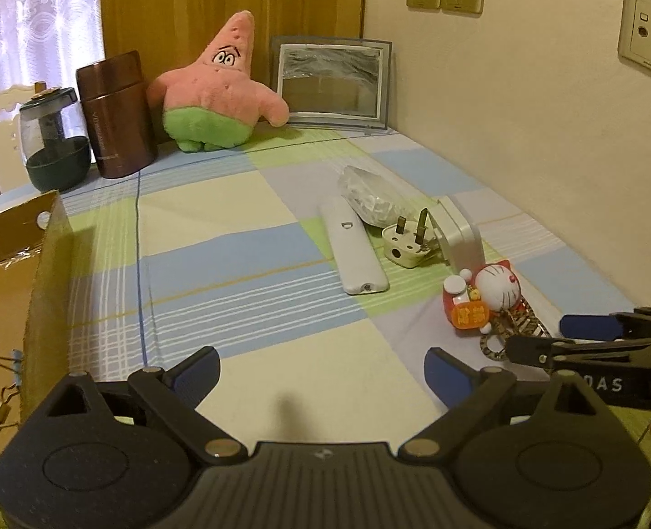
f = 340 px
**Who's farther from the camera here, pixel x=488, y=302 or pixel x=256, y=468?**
pixel x=488, y=302

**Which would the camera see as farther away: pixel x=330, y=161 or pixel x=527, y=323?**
pixel x=330, y=161

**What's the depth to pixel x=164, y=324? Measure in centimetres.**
24.7cm

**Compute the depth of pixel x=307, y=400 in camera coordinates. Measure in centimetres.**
20.5cm

